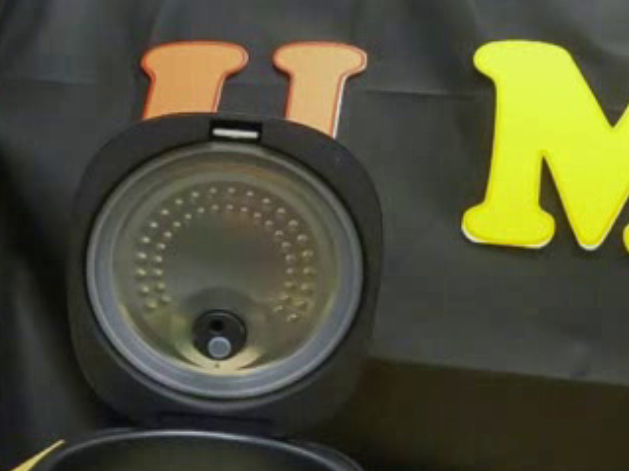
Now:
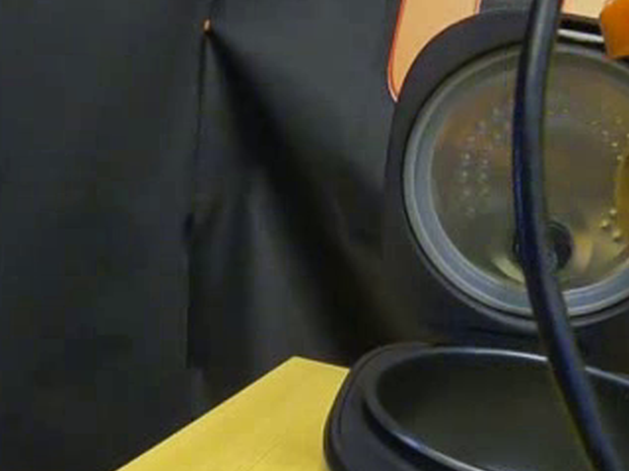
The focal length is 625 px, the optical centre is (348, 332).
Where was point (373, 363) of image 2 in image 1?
[53, 455]
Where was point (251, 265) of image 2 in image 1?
[12, 351]
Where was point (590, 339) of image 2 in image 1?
[272, 414]
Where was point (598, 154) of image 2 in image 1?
[263, 243]
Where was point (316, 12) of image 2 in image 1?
[69, 102]
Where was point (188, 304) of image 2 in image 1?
out of view
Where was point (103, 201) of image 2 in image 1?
out of view
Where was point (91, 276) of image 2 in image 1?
out of view
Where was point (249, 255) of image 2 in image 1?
[10, 341]
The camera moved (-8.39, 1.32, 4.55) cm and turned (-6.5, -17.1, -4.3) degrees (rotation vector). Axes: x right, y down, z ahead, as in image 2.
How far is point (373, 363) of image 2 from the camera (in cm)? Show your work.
Match in image 1: (53, 455)
Lens distortion: too large to triangulate
Depth ≈ 33.9 cm
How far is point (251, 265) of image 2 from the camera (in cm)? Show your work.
Match in image 1: (12, 351)
Lens distortion: too large to triangulate
Depth ≈ 85.7 cm
